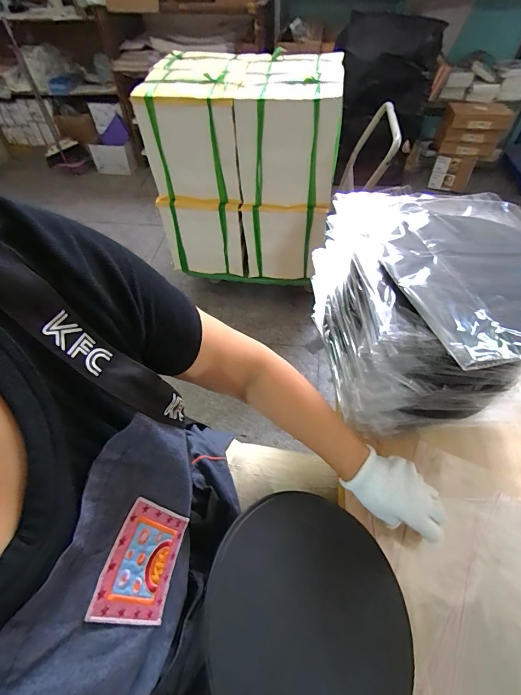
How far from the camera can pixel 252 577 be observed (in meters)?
0.484

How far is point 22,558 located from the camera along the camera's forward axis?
19.1 centimetres

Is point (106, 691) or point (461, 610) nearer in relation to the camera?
point (106, 691)

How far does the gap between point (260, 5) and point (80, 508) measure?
255.4 centimetres

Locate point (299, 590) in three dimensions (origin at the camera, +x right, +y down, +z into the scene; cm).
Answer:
(5.5, 34.4, 47.9)

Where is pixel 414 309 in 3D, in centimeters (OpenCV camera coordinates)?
(17.7, -4.4, 38.9)

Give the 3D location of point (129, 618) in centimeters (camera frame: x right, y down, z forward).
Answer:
(-10.0, 20.7, 25.8)

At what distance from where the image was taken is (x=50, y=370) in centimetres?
20.9

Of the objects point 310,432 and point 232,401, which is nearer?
point 310,432

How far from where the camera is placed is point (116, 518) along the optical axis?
0.847 feet

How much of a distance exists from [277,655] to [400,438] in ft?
1.128

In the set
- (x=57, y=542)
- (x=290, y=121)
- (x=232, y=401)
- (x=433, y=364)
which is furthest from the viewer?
(x=232, y=401)

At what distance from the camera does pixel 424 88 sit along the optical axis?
6.281ft

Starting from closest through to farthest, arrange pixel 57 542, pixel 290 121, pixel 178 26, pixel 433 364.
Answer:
pixel 57 542, pixel 433 364, pixel 290 121, pixel 178 26

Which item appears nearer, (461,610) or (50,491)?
(50,491)

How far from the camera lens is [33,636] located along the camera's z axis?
0.200 meters

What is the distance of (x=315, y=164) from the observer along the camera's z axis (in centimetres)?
127.6

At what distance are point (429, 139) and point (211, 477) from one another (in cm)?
275.6

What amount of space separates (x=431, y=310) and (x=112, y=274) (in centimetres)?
33.0

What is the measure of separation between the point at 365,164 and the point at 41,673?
203.3 centimetres

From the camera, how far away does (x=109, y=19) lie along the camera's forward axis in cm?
204.8

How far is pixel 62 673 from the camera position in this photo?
0.211m

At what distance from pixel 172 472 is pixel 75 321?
0.151 meters
